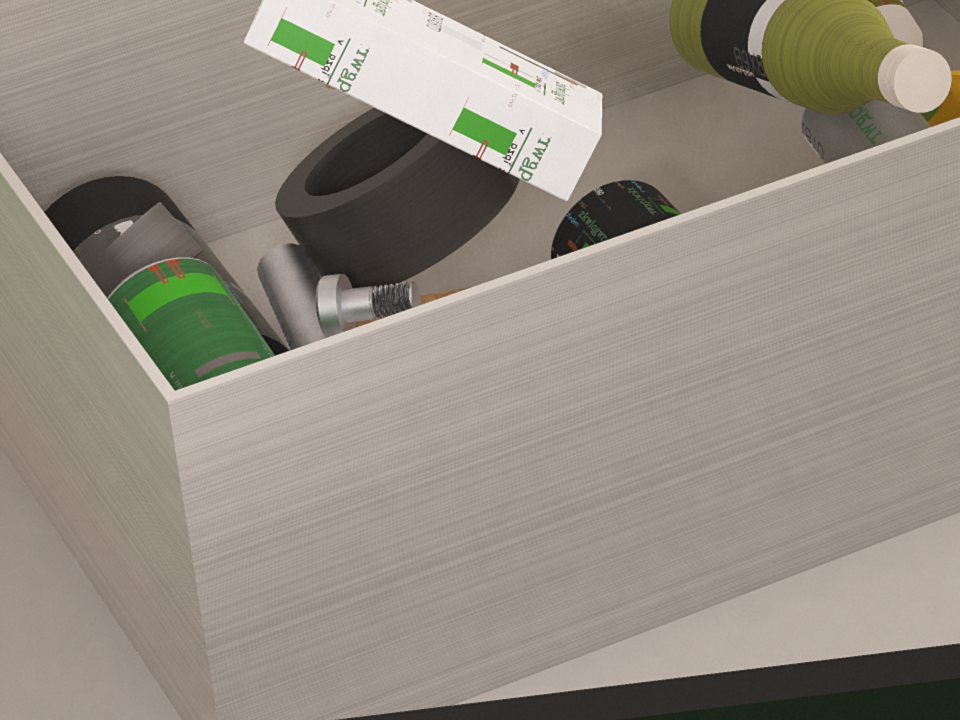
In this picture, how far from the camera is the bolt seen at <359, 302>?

2.03 m

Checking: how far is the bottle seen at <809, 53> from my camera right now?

2.11 m

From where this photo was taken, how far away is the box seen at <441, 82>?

1.99 m

